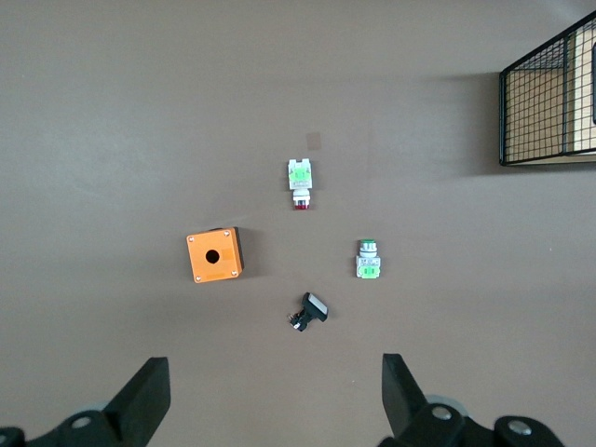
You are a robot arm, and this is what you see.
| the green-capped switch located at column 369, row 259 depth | 0.612 m. |
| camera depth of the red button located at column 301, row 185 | 0.595 m. |
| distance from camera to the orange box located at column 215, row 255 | 0.579 m. |
